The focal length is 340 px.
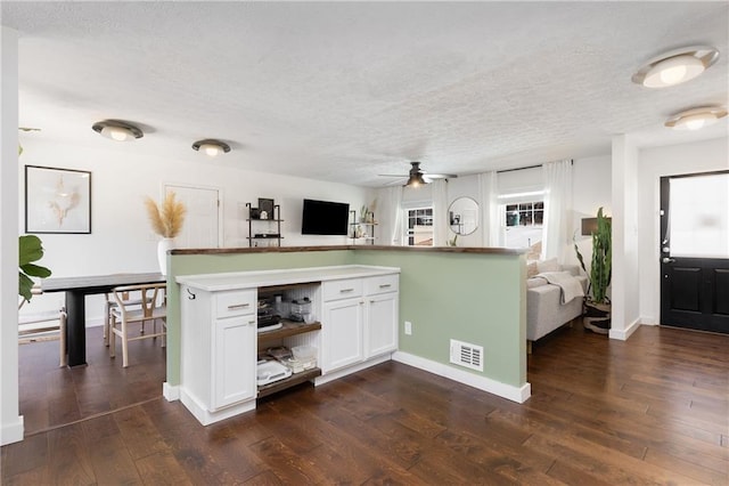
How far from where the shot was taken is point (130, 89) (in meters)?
2.67

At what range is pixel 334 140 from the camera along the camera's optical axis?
13.8 ft

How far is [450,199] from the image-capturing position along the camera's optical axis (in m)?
6.87

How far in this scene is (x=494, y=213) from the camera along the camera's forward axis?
618 cm

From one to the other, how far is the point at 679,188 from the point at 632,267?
1.23 meters

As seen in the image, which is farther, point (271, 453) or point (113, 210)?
point (113, 210)

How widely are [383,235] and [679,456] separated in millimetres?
6649

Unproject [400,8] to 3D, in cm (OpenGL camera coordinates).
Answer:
(18, 118, -171)

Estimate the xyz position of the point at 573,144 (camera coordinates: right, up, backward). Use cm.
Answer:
(267, 126, -434)

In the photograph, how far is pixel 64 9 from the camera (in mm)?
1734

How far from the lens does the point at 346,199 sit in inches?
303

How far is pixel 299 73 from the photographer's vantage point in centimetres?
244

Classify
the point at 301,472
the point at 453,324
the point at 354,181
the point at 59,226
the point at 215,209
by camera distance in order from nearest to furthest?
the point at 301,472
the point at 453,324
the point at 59,226
the point at 215,209
the point at 354,181

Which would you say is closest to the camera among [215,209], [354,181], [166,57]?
[166,57]

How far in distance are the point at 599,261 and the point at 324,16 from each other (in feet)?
14.5

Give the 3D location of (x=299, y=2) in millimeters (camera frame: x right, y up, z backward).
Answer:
(-323, 1182, -1671)

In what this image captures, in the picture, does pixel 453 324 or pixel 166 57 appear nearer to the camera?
pixel 166 57

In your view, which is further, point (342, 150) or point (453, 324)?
point (342, 150)

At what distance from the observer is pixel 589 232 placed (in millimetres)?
4789

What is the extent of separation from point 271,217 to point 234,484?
5.15 metres

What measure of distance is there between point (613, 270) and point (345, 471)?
3.97 m

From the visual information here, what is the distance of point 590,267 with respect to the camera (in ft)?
16.0

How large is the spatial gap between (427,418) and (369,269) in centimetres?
144
